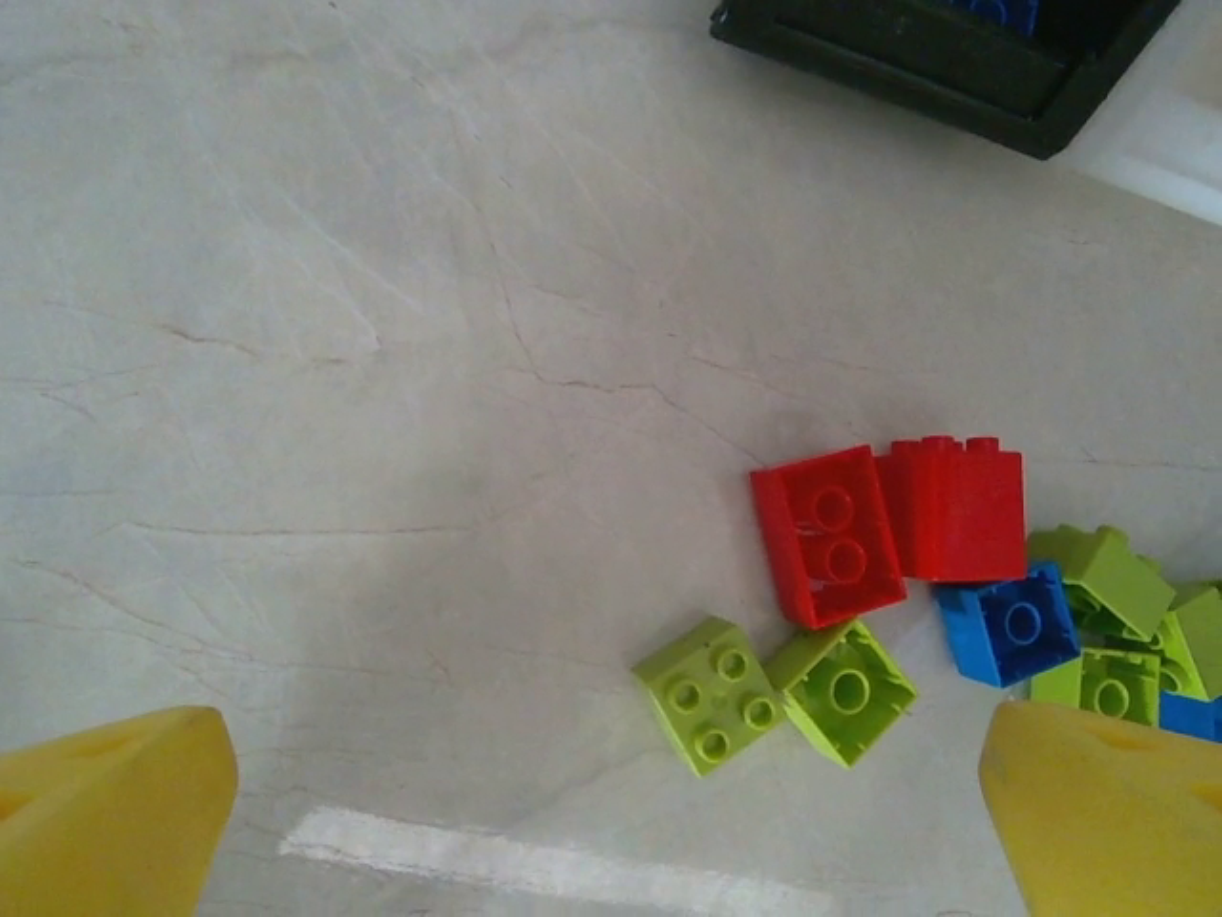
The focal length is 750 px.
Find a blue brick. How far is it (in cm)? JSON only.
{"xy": [1009, 625], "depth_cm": 23.4}
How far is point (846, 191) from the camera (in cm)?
25.2
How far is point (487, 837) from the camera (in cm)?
21.4
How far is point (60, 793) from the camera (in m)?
0.07
